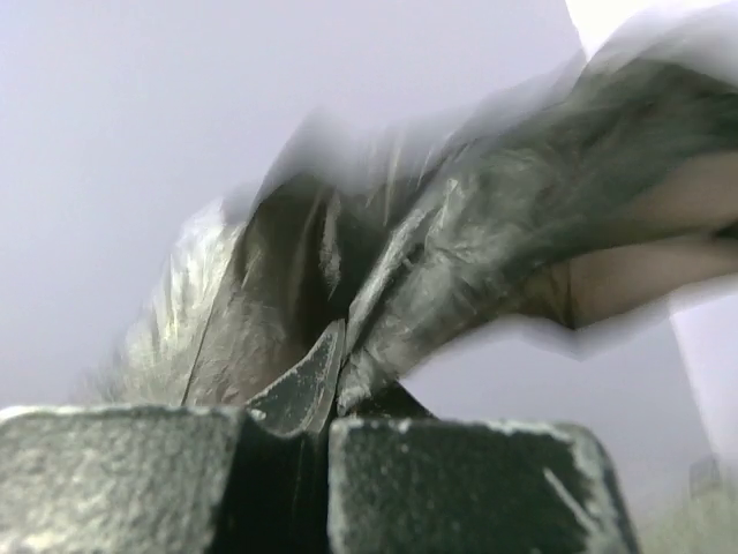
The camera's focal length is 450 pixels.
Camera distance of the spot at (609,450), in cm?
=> Around 80.6cm.
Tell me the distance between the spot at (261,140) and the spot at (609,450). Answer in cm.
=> I'd say 78.5cm.
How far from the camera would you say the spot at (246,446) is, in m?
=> The spot at (246,446) sits about 0.039m away.
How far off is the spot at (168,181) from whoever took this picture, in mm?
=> 553mm or so.
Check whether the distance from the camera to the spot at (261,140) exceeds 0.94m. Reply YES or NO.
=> NO
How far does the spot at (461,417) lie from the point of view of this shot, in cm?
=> About 72.2cm from the camera.
